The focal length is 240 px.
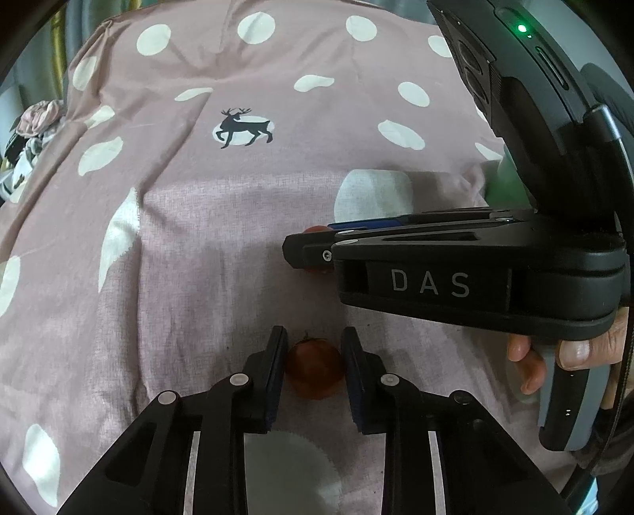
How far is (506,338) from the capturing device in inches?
5.42

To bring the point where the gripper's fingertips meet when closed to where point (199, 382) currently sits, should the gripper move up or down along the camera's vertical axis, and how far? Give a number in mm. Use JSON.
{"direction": "down", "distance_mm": 22}

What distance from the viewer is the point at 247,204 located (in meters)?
0.149

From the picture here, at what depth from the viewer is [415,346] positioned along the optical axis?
13.3cm

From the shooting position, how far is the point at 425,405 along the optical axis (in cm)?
6.7

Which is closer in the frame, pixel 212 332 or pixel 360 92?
pixel 212 332

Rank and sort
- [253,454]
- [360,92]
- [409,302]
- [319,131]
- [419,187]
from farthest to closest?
[360,92] → [319,131] → [419,187] → [253,454] → [409,302]

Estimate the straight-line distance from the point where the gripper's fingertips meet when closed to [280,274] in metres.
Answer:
0.042

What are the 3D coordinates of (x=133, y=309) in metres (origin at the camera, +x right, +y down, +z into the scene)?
(-0.094, 0.020, 0.099)

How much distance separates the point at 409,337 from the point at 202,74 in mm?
485

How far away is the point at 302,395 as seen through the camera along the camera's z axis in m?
0.103

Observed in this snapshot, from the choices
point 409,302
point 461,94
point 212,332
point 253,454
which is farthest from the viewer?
point 461,94

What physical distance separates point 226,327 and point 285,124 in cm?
22.7

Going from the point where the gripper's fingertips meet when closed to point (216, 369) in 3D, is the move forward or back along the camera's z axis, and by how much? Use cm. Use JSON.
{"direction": "back", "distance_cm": 1.9}

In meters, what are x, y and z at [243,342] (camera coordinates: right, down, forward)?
(-0.038, 0.038, 0.122)

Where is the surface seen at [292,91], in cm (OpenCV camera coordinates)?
(-3.5, -27.9, 30.3)

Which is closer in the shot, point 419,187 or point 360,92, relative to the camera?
point 419,187

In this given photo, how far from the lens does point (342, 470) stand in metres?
0.093

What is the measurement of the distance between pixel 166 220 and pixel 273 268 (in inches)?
3.01

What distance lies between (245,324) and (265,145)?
0.167 meters

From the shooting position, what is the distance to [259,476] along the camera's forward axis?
0.282ft

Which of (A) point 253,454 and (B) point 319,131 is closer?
(A) point 253,454

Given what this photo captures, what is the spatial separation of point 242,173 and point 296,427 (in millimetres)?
177

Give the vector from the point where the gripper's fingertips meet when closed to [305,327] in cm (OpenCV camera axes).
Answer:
(-0.5, -0.4, 0.2)

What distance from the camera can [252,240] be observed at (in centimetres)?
15.3

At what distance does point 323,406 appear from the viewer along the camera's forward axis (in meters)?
0.110

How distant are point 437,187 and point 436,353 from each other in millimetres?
134
